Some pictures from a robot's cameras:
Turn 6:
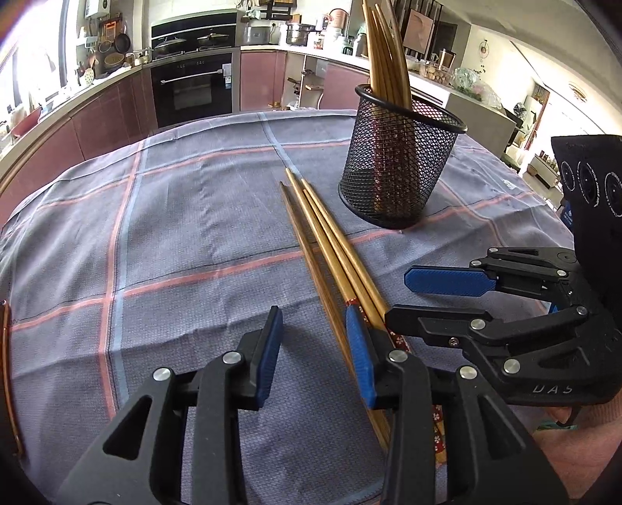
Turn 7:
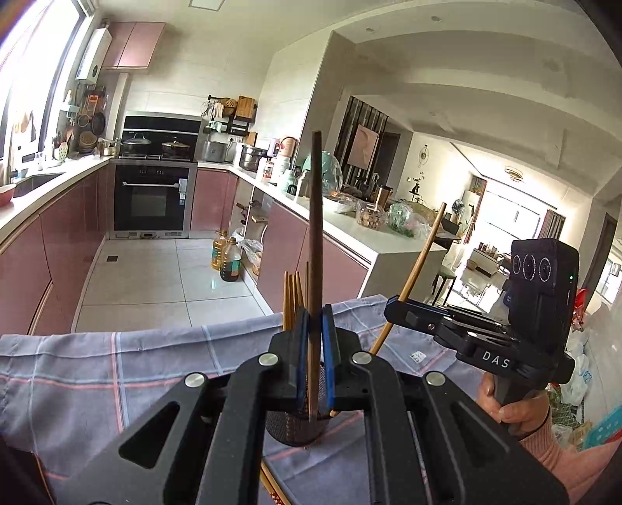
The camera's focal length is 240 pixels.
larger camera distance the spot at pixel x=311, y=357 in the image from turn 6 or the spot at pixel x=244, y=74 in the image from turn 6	spot at pixel x=244, y=74 in the image from turn 6
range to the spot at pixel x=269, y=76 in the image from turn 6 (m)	1.8
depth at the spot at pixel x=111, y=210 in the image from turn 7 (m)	1.6
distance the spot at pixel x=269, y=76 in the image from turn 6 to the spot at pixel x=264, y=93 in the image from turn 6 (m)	0.2
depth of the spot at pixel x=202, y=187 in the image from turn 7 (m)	2.1
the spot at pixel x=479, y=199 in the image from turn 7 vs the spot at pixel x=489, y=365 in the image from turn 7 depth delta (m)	5.6
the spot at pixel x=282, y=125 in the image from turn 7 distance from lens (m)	2.0
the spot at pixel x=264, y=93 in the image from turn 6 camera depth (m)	2.0
